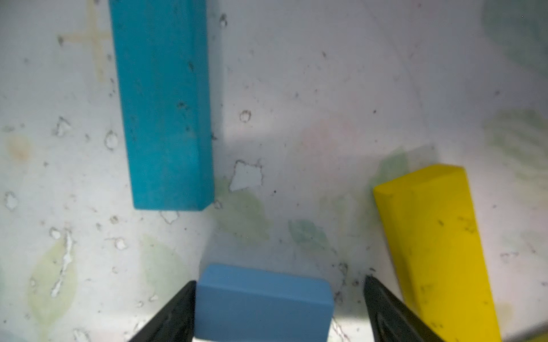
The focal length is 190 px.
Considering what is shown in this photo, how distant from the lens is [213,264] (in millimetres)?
93

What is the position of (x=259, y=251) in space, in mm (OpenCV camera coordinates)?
(-7, 35, 93)

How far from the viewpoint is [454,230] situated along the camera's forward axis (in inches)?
2.90

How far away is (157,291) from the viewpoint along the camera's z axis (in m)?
0.100

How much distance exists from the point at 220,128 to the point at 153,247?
2.57 inches

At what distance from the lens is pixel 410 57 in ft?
0.249

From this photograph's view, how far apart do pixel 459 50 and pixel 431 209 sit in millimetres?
59

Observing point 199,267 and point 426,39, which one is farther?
point 199,267

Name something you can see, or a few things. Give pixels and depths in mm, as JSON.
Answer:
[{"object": "long teal block", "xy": [166, 103], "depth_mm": 68}, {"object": "light blue block", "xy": [261, 305], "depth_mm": 82}, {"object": "yellow block", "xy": [435, 251], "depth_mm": 75}]

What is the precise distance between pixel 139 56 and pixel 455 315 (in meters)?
0.154

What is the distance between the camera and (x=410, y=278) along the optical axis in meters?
0.079

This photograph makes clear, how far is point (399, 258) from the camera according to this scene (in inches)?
3.24

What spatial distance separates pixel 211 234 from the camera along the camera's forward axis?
9.2 cm

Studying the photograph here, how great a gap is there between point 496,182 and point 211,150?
0.123m

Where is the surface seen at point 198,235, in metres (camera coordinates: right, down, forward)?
(-0.036, 0.028, 0.093)

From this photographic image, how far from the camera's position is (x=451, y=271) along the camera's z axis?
77 mm
